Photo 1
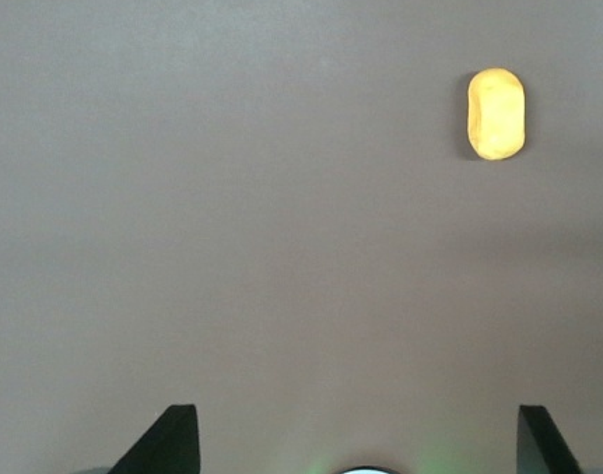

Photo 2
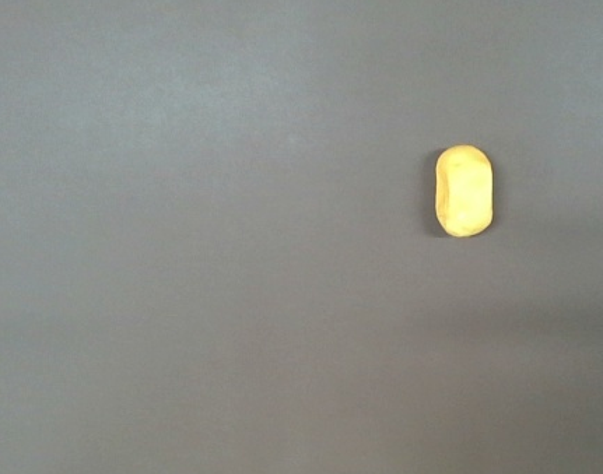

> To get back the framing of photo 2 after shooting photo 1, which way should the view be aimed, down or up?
Up
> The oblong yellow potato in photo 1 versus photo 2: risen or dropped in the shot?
Risen
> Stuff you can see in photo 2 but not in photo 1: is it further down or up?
Up
